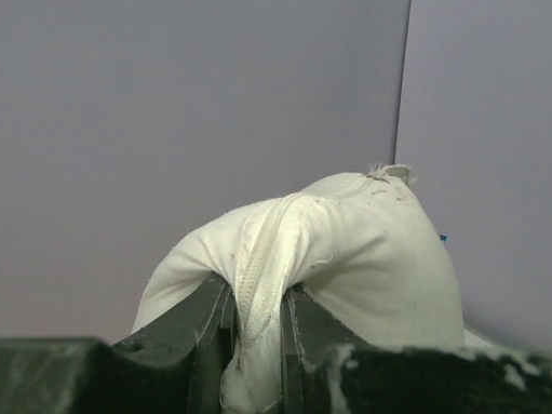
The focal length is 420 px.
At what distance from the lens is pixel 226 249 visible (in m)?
0.123

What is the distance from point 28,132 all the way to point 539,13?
76.0 centimetres

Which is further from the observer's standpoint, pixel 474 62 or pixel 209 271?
pixel 474 62

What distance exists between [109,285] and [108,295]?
0.016 metres

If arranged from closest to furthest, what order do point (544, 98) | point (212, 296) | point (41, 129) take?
point (212, 296) → point (41, 129) → point (544, 98)

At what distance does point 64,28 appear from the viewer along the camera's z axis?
1.547ft

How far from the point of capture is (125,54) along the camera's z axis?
20.69 inches

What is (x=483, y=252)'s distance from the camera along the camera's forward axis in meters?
0.905

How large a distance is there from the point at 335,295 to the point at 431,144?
32.91 inches

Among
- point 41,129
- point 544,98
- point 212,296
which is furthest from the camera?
point 544,98

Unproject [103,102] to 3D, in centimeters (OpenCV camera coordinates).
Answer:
(-21.5, -13.0, 52.6)

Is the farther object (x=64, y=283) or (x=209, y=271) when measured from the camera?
(x=64, y=283)

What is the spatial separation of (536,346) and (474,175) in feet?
1.288

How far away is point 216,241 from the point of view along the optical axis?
0.127 m

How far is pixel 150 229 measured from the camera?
2.070ft

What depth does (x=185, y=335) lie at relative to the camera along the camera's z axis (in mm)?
82

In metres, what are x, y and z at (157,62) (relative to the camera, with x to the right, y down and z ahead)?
(-0.155, -0.189, 0.555)

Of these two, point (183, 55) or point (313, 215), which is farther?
point (183, 55)

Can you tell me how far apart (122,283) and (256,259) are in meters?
0.569

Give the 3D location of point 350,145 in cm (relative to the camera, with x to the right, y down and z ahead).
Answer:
(15.4, -12.7, 87.8)

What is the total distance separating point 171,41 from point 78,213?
255mm

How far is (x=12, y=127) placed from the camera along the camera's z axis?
18.45 inches

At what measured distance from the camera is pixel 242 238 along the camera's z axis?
0.399ft
